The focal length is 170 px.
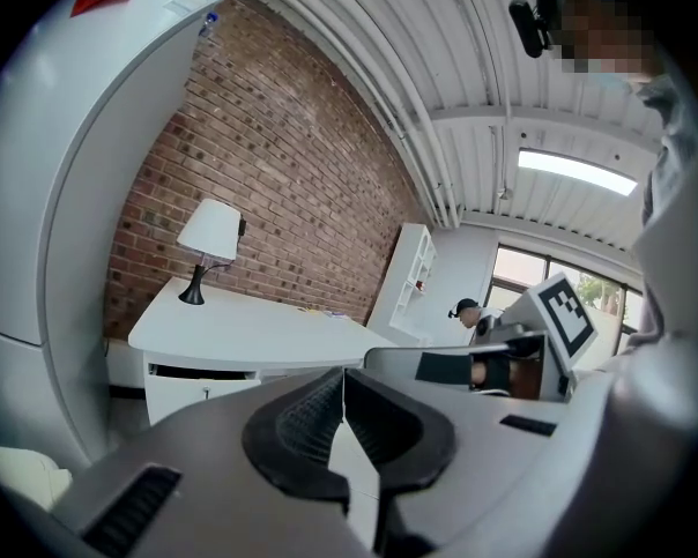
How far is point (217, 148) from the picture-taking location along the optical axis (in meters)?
0.618

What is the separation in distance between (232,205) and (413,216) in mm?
2204

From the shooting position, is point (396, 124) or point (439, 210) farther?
point (439, 210)

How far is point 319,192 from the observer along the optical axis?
44.85 inches

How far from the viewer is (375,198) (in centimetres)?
159.7

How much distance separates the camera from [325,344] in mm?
698

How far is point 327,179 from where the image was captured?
3.790 feet

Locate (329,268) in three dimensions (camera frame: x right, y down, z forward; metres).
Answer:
(-0.153, -0.084, 1.394)

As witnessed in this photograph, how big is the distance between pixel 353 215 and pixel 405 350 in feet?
4.744

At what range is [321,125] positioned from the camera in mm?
988

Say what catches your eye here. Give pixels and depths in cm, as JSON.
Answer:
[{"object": "desk", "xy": [249, 332], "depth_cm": 52.6}]

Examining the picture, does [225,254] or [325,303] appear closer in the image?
[225,254]

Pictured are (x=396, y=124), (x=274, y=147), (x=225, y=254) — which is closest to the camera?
(x=225, y=254)

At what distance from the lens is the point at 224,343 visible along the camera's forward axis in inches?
15.64

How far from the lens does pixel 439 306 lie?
8.862 ft

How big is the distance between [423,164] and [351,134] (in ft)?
3.142

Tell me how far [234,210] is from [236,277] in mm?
484

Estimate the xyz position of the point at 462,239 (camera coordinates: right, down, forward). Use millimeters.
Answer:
(1995, -695, 2758)
